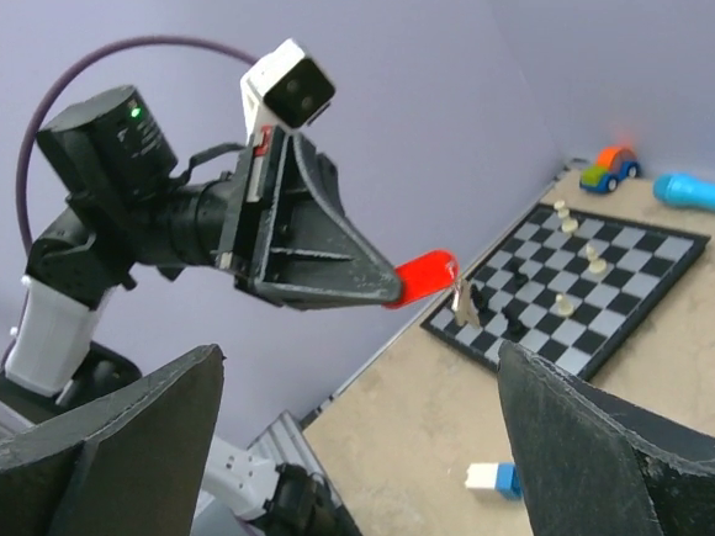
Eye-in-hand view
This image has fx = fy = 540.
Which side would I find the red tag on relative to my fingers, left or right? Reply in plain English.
Pretty sure it's right.
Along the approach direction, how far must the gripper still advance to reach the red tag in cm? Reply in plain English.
11.9 cm forward.
